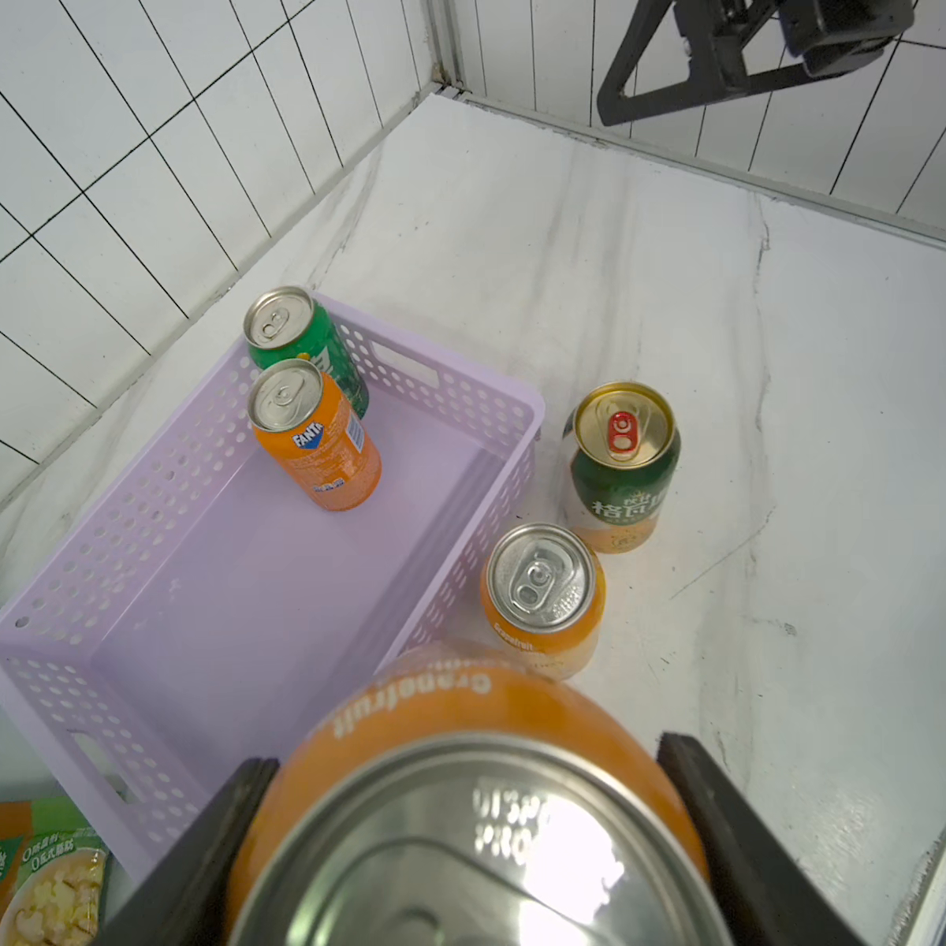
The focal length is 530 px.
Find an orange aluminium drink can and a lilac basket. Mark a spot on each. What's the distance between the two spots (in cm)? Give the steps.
Orange aluminium drink can: pixel (307, 425), depth ≈ 33.5 cm
Lilac basket: pixel (217, 605), depth ≈ 41.0 cm
Offset across the image ≈ 15.2 cm
Depth offset = 41.0 - 33.5 = 7.5 cm
Straight-line distance = sqrt(offset across the image^2 + depth offset^2) = sqrt(15.2^2 + 7.5^2) = 16.9 cm
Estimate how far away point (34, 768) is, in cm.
39.1
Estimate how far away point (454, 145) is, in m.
0.574
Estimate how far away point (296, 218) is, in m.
0.581
